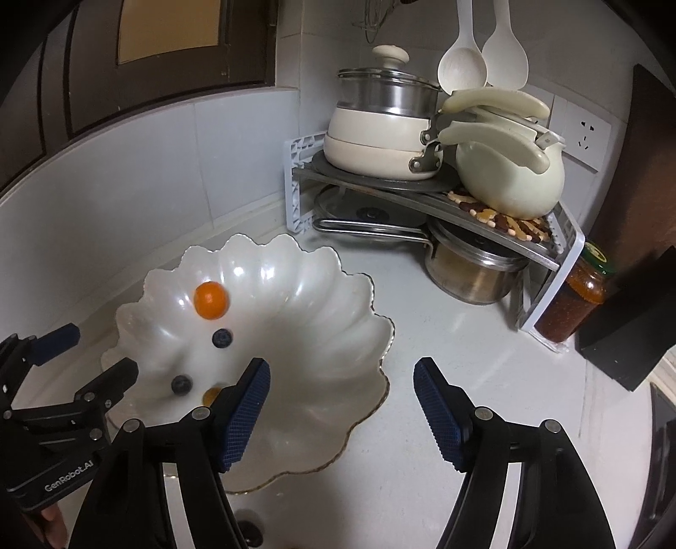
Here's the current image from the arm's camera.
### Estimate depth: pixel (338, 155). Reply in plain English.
307 millimeters, roughly.

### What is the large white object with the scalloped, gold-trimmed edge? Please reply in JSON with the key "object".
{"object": "bowl"}

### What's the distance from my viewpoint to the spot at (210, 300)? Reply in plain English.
That's 264 millimeters.

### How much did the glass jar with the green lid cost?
I can't tell the jar's price from this photo.

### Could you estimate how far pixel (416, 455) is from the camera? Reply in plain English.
Close to 195 millimeters.

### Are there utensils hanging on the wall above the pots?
Yes, two pale ones.

